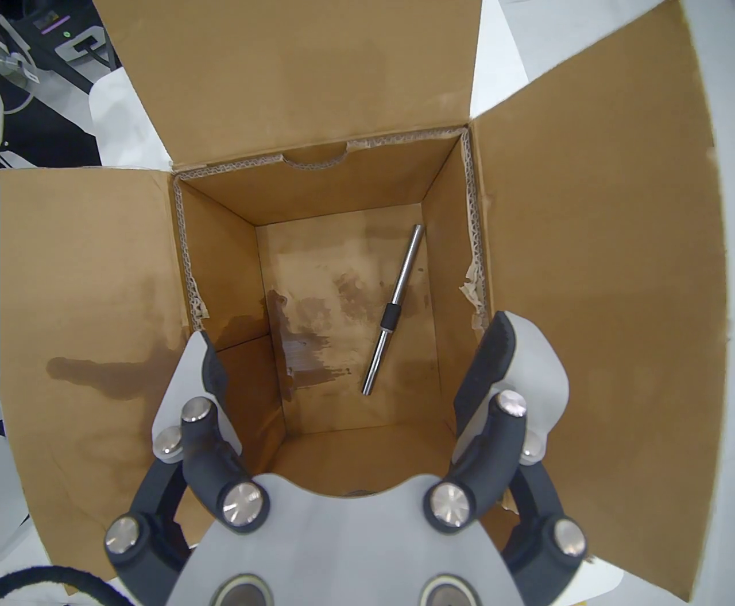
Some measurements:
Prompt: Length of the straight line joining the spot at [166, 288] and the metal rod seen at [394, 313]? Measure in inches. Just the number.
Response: 9.1

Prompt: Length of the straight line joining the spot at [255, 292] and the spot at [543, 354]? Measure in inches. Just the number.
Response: 12.4

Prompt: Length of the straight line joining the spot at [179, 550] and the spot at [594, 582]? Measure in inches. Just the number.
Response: 24.9

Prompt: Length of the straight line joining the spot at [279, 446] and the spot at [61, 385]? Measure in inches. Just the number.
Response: 9.4

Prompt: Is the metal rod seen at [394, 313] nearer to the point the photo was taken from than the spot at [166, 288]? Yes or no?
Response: No.

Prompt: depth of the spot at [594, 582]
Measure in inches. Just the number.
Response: 15.3

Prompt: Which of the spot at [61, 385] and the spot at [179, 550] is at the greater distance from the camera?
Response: spot at [61, 385]

